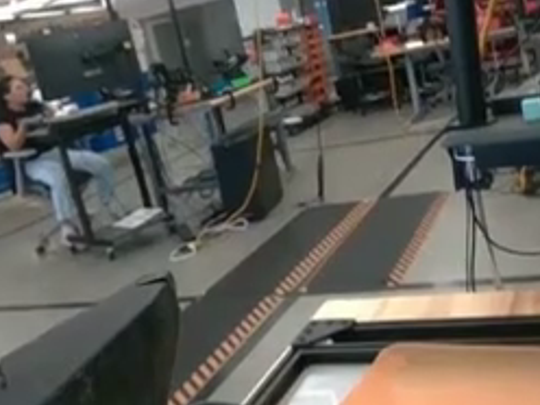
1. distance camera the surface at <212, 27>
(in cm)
around 535.5 centimeters
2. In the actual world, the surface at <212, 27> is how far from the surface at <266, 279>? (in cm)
around 264.1 centimeters
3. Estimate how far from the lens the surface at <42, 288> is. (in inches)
around 164.5 inches
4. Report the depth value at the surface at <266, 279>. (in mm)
around 3374 millimeters
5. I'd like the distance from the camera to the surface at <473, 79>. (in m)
around 1.126 meters
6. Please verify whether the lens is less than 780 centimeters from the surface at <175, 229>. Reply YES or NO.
YES
